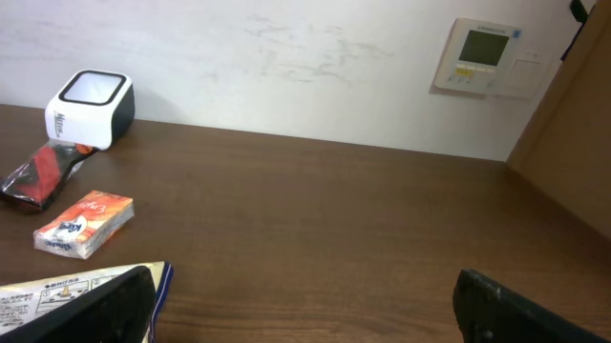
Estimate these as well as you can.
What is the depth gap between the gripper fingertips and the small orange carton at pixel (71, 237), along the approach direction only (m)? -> approx. 0.157 metres
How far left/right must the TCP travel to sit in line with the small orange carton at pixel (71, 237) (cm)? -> 21.4 centimetres left
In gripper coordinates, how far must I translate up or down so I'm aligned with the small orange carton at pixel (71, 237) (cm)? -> 10.2 centimetres down
